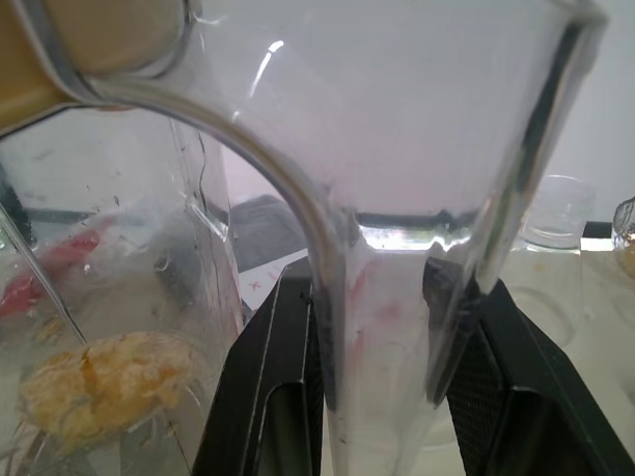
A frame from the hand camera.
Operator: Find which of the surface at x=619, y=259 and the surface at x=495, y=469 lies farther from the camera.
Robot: the surface at x=619, y=259
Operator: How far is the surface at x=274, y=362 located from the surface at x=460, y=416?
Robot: 37 millimeters
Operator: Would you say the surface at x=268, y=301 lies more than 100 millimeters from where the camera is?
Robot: no
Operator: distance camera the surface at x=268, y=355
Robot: 62 millimeters
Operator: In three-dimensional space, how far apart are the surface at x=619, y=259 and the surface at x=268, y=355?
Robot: 480 millimeters
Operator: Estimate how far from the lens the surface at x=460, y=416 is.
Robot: 73 millimeters
